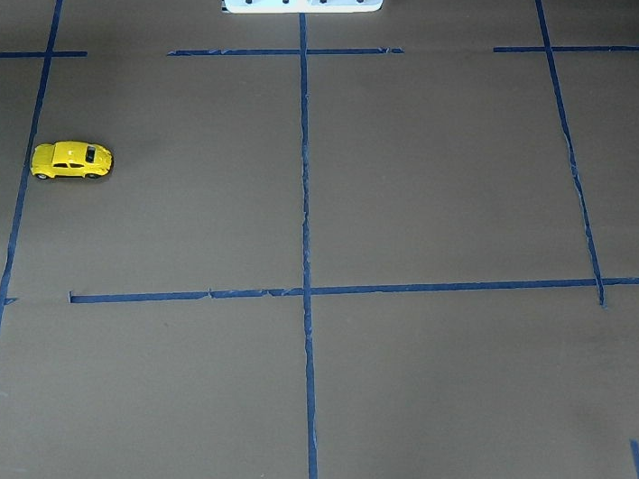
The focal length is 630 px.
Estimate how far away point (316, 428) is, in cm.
76.3
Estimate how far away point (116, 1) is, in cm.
101.7
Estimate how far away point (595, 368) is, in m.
0.810
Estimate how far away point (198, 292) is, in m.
0.827
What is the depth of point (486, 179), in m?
0.918
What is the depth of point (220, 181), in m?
0.891
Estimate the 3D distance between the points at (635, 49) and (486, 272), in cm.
48.2
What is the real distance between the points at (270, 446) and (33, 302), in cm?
36.0
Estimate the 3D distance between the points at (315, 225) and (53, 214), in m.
0.360
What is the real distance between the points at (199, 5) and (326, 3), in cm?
20.8
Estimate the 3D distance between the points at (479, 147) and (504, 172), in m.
0.053
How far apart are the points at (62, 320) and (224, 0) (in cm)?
56.0
